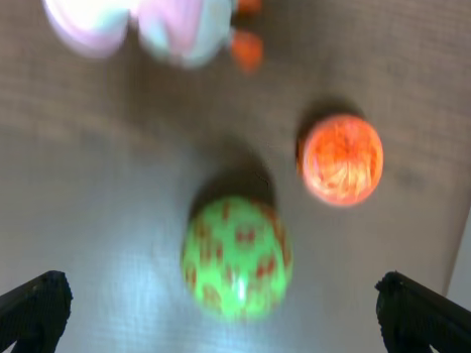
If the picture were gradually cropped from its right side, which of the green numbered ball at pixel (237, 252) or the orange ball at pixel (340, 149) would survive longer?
the green numbered ball
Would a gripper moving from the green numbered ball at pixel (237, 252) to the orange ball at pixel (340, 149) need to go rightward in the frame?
yes
